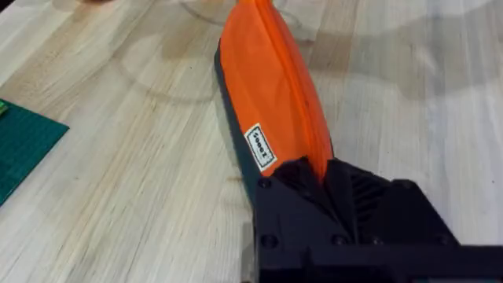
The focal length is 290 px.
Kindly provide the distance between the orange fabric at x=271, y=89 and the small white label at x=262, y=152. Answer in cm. 4.9 cm.
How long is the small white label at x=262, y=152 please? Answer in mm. 33 mm.
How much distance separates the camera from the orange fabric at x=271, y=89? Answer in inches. 8.5 in.
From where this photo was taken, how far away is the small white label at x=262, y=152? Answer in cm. 22.1 cm.
